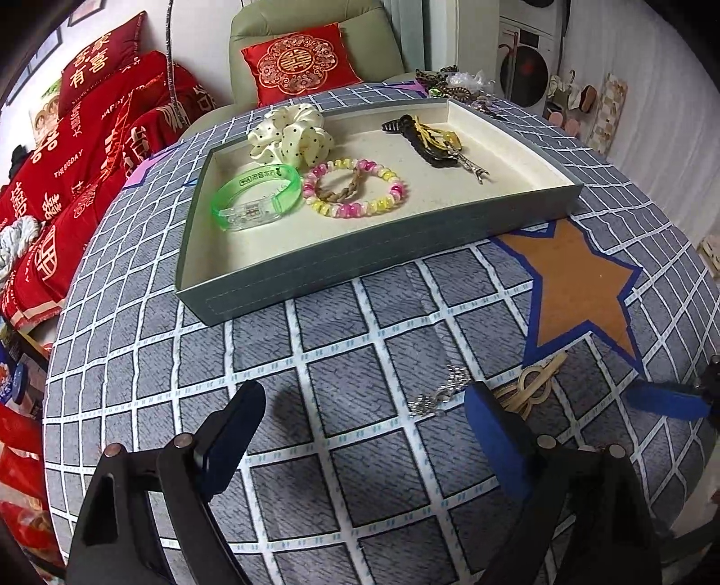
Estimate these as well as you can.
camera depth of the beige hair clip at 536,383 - 11.4 cm
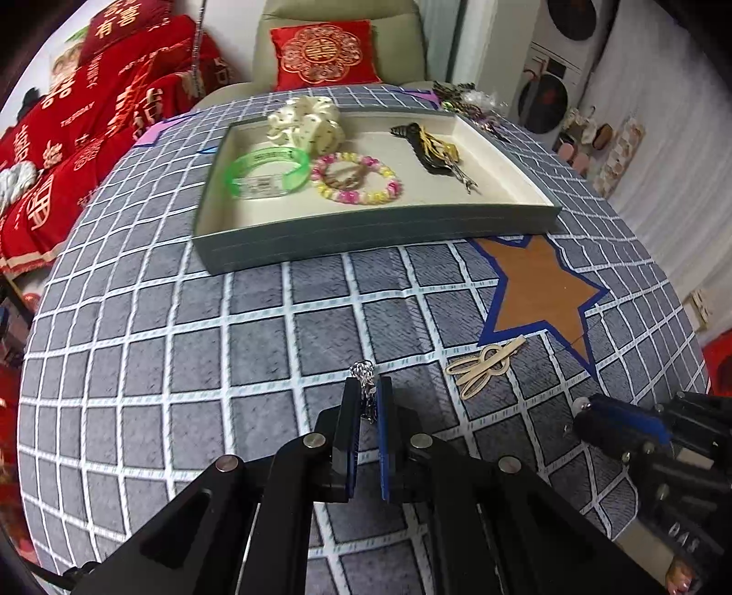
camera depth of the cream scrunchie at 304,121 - 20.9 cm
